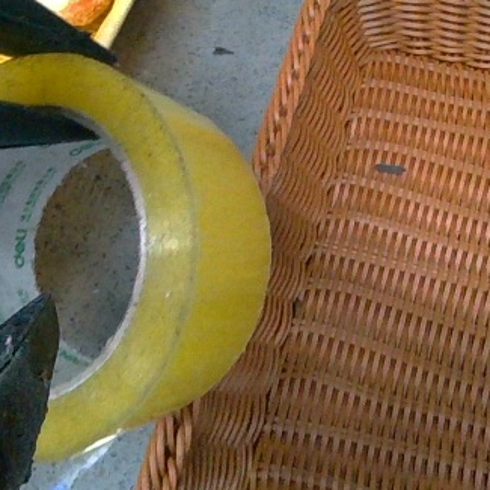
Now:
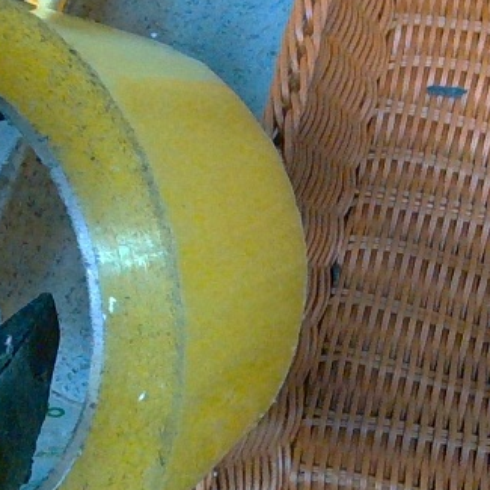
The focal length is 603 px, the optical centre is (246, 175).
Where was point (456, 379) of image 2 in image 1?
[389, 395]
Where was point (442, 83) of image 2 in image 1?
[387, 162]
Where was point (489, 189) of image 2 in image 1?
[421, 246]
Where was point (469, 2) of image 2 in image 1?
[410, 102]
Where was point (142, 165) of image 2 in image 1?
[177, 160]
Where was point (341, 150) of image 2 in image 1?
[305, 208]
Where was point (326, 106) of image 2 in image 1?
[294, 172]
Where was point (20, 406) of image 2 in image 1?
on the gripper
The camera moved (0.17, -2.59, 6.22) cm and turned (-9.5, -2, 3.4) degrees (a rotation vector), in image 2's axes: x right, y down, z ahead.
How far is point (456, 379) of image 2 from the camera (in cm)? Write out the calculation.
Same point in image 1: (389, 395)
Lens distortion: small
Without the rotation = (389, 395) rotated by (9.5, 2, -3.4) degrees = (414, 280)
Shift in y = 280 - 379 = -99 px
Pixels from centre = 280 - 175 = 105 px
Depth = (focal length * move down - pixels from centre * move ahead) / shift = (603 * (-2.59) - 105 * 6.22) / (-99) = (-1561.77 - 653.1) / (-99) = -2214.87 / (-99) = 22.4 cm
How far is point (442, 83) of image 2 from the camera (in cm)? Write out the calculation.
Same point in image 1: (387, 162)
Lens distortion: small
Without the rotation = (387, 162) rotated by (9.5, 2, -3.4) degrees = (408, 51)
Shift in x = 408 - 442 = -34 px
Pixels from centre = 408 - 246 = 162 px
Depth = (focal length * move right - pixels from centre * move ahead) / shift = (603 * 0.17 - 162 * 6.22) / (-34) = (102.51 - 1007.64) / (-34) = -905.13 / (-34) = 26.6 cm
